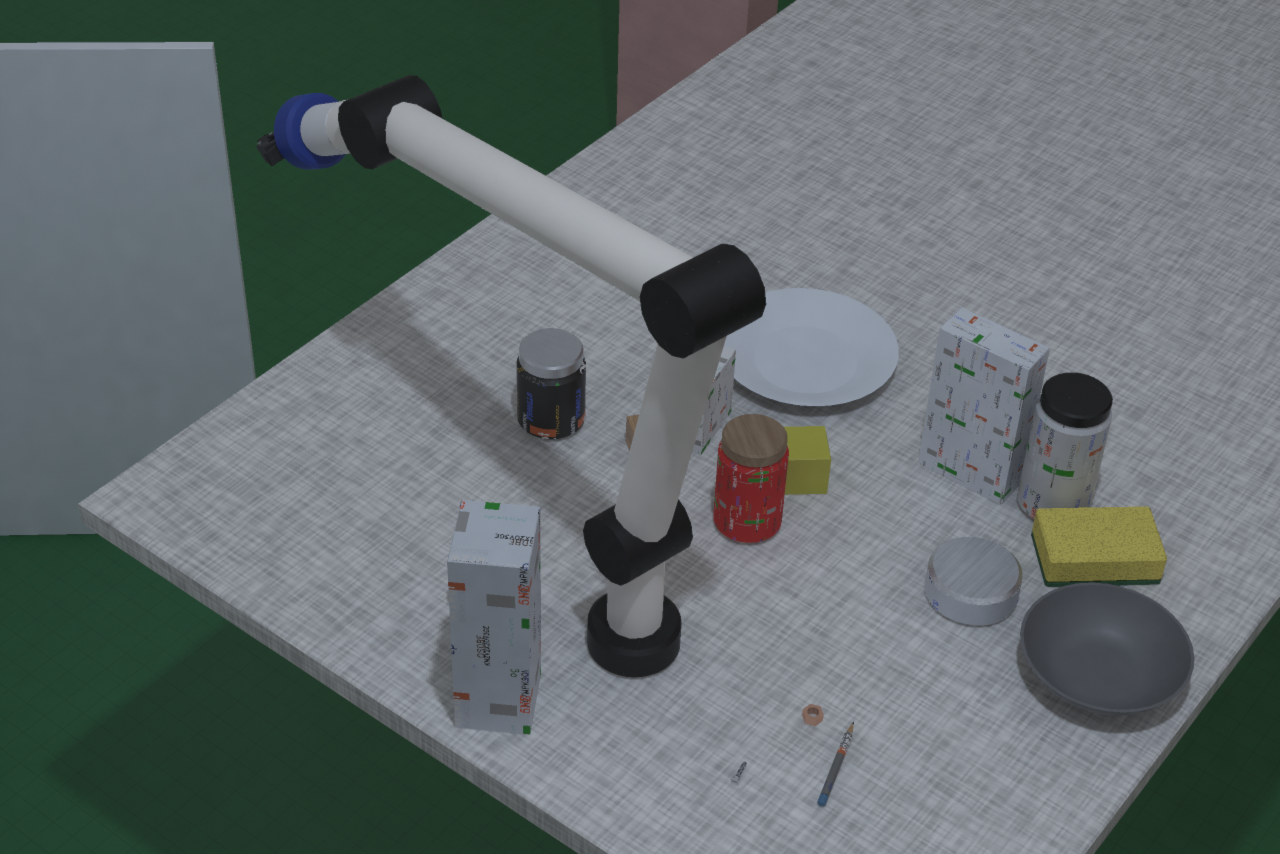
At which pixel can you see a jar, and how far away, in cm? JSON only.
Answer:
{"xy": [751, 478], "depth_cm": 188.0}

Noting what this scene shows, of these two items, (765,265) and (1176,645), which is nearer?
(1176,645)

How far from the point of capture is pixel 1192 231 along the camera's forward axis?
2323 mm

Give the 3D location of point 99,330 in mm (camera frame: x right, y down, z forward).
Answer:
(-689, -123, 2665)

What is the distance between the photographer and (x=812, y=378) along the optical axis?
2.113m

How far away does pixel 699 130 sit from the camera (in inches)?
96.13

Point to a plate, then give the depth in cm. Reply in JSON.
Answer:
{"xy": [814, 349], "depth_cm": 214.7}

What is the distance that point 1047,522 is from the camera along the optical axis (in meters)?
1.925

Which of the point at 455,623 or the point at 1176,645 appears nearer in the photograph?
the point at 455,623

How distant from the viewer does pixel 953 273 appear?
225.4 cm

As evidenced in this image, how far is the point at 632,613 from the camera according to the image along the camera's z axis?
70.21 inches

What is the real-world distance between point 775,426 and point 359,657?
0.426 metres

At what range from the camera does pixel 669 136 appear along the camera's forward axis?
2431 millimetres

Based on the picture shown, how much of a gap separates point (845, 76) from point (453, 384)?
72.8 centimetres

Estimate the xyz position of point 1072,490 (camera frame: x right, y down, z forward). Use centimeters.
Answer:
(40.0, 5.9, 193.3)

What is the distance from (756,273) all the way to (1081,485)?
0.555 m

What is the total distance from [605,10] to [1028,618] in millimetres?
2386

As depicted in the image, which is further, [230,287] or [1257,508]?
[230,287]

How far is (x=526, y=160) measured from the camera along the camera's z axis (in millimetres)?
3606
